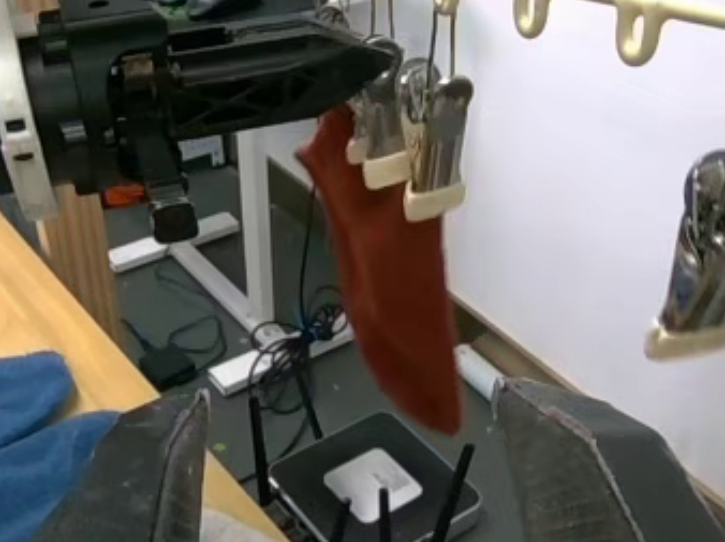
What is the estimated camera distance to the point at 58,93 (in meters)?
0.244

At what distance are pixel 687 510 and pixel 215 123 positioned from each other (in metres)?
0.225

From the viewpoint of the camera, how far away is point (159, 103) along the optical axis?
0.255m

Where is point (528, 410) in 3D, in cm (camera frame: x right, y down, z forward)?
(1.8, 1.6, 9.6)

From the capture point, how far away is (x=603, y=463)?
0.075 meters

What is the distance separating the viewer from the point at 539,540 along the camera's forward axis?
0.301ft

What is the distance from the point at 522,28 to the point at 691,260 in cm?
8.7

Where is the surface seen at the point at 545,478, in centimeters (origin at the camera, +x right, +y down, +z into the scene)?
(1.9, 2.2, 8.9)

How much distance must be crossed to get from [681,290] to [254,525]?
0.238 meters

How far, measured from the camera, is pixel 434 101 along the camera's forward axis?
0.306 meters

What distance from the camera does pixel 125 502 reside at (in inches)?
2.77

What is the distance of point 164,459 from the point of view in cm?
7.7

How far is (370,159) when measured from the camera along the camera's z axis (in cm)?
33.4

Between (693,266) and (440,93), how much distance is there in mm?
103

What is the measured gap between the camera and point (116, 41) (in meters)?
0.245

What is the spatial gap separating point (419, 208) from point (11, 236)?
1.396 ft

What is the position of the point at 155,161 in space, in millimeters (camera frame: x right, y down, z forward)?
(-65, -34, 259)
